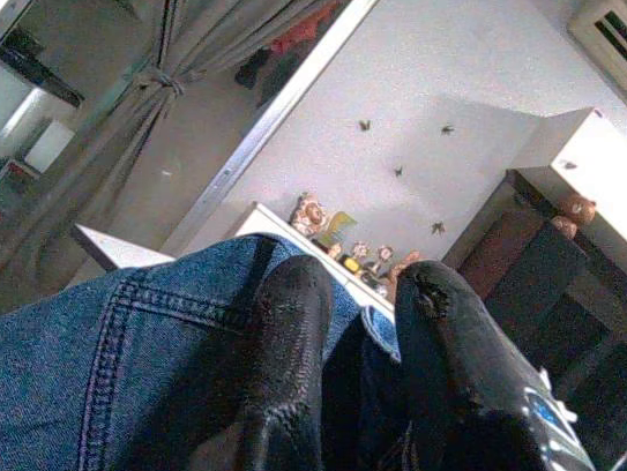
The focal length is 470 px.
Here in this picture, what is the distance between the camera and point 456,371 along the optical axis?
62 mm

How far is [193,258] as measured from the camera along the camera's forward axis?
0.522 ft

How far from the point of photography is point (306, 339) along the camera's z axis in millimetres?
67

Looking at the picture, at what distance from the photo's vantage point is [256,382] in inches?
2.34

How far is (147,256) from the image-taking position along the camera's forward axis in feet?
2.776

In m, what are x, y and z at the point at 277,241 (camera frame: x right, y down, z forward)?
(-0.012, 0.002, 0.154)

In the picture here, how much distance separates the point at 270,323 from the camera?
0.228 ft

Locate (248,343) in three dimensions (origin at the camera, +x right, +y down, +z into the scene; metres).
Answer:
(-0.009, 0.016, 0.067)

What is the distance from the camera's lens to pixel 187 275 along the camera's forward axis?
0.156 metres

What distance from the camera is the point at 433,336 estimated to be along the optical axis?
0.069 m

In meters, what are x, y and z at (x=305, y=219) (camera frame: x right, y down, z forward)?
(-0.022, -0.042, 1.281)

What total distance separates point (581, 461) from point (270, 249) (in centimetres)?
11.0

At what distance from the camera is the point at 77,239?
743 millimetres
